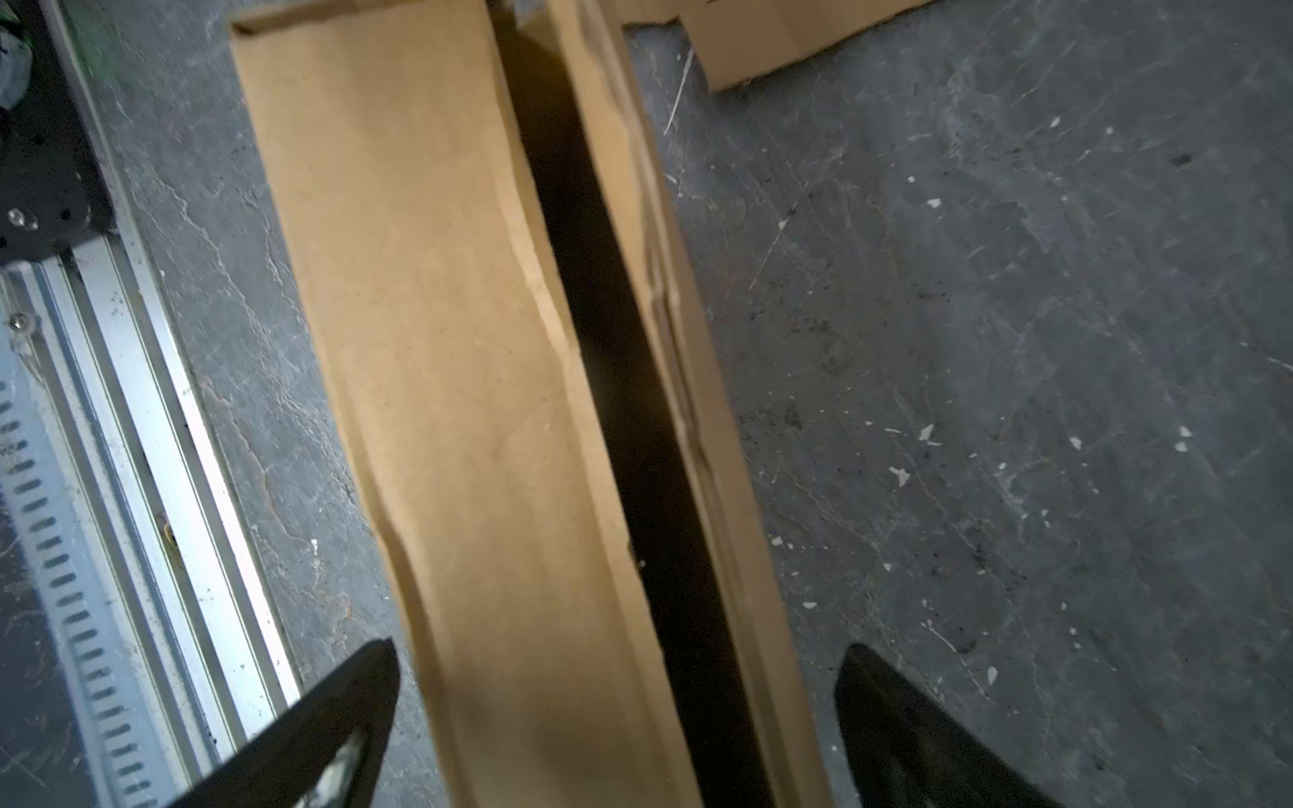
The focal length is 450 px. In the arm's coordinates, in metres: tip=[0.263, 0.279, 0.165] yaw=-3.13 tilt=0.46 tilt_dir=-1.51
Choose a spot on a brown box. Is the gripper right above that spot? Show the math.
Brown box: at (495, 281)
Spot straight below the gripper: (620, 501)
Error right in the image ≈ -0.020 m
Error up in the image ≈ 0.071 m
Image right, in the arm's axes = (cos(yaw), sin(yaw)) = (cos(-3.13), sin(-3.13)) = (-1.000, -0.012)
Image up, in the arm's axes = (-sin(yaw), cos(yaw)) = (0.012, -1.000)
Move = error right × image right + error up × image up = -0.020 × (-1.000, -0.012) + 0.071 × (0.012, -1.000) = (0.021, -0.071) m
Goal = tip + move = (0.263, 0.279) + (0.021, -0.071) = (0.284, 0.208) m
Length of the move = √(0.021² + (-0.071)²) = 0.074 m
Lined up (within 0.02 m)? 0.074 ≥ 0.02, so no
